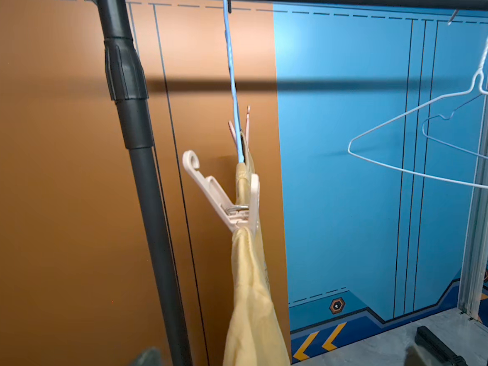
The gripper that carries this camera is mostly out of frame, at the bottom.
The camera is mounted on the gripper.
teleop check: sideways distance from claw to the white clothespin at pixel (239, 216)? -> Left by 2.9cm.
Project the fingertip-to-white clothespin at pixel (239, 216) vector onto the approach axis: how long is it? -> 9.5cm.
